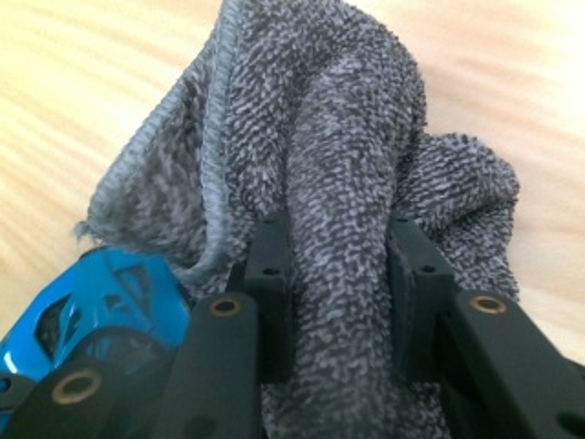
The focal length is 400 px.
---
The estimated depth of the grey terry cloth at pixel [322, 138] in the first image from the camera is 9 centimeters.
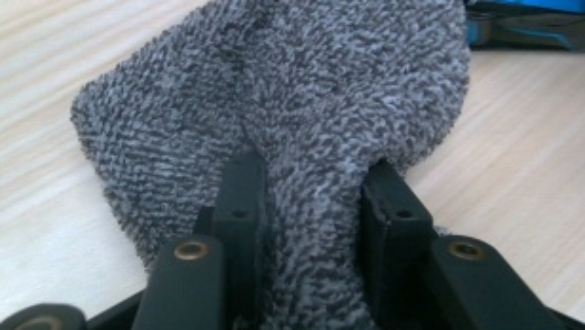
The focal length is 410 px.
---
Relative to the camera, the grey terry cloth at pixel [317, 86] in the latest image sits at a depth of 9 centimeters.
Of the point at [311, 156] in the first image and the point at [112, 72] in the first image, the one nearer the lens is the point at [311, 156] in the first image.
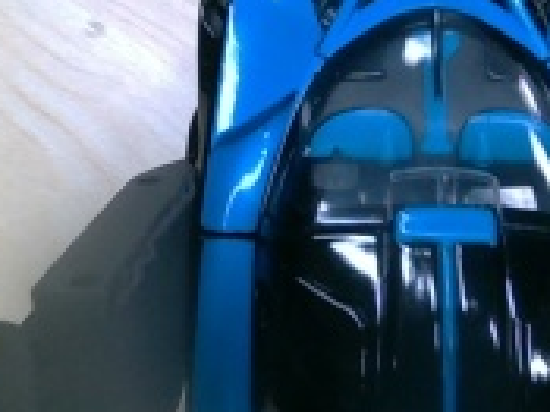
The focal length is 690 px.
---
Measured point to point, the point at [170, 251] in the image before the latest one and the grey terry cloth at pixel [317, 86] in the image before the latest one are 4 centimeters apart.
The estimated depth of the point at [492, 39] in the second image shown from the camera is 15 centimeters.
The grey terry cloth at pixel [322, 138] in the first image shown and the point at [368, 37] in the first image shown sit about 3 centimeters from each other.
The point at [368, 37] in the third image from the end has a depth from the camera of 10 centimeters.
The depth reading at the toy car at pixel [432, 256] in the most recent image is 7 centimeters.
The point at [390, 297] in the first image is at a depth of 8 centimeters.
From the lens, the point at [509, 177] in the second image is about 14 centimeters away.
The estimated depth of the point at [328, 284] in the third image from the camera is 8 centimeters.
